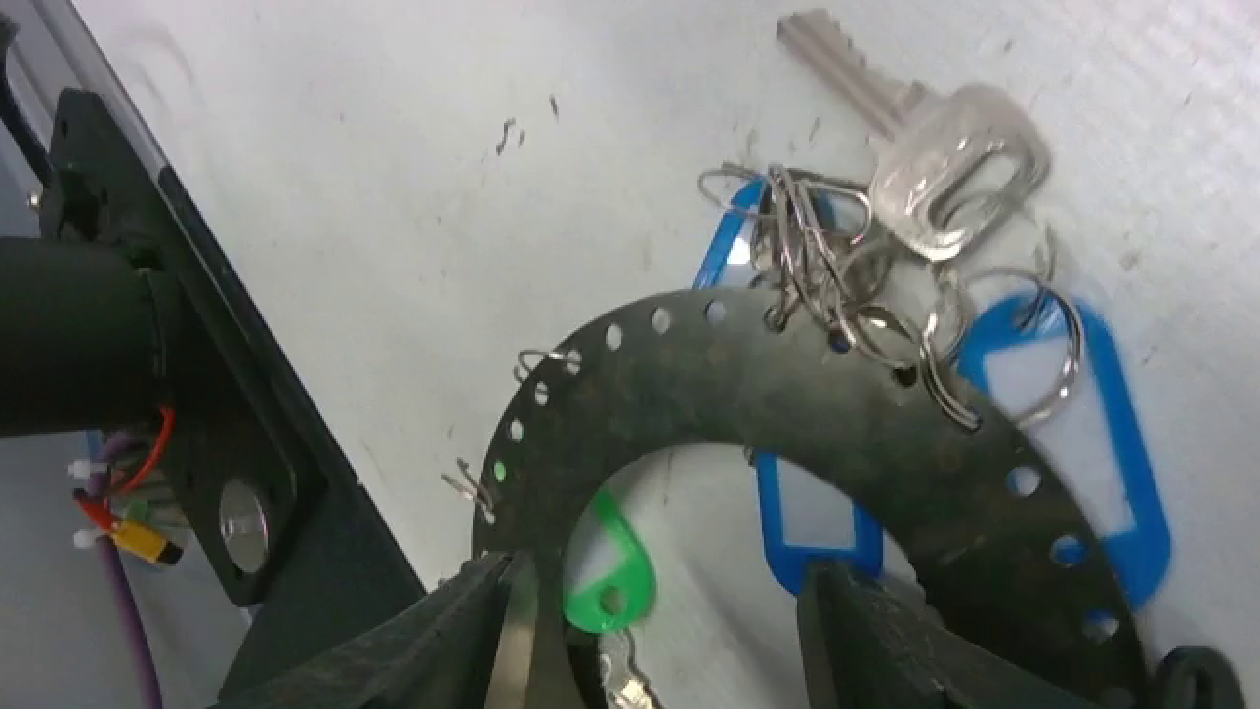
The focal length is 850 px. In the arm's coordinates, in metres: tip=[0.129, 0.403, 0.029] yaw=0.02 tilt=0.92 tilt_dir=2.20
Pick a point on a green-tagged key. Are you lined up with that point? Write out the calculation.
Green-tagged key: pixel (614, 600)
Spot straight below the gripper: (739, 546)
Offset right in the image ≈ -0.028 m
Offset up in the image ≈ -0.015 m
Image right, in the arm's axes = (cos(yaw), sin(yaw)) = (cos(0.02), sin(0.02)) = (1.000, 0.020)
Image up, in the arm's axes = (-sin(yaw), cos(yaw)) = (-0.020, 1.000)
Move = offset right × image right + offset up × image up = -0.028 × (1.000, 0.020) + (-0.015) × (-0.020, 1.000) = (-0.028, -0.016) m
Goal = tip + move = (0.129, 0.403) + (-0.028, -0.016) = (0.101, 0.387) m
Distance to move = √((-0.028)² + (-0.016)²) = 0.032 m
Lined up (within 0.02 m)? 0.032 ≥ 0.02, so no
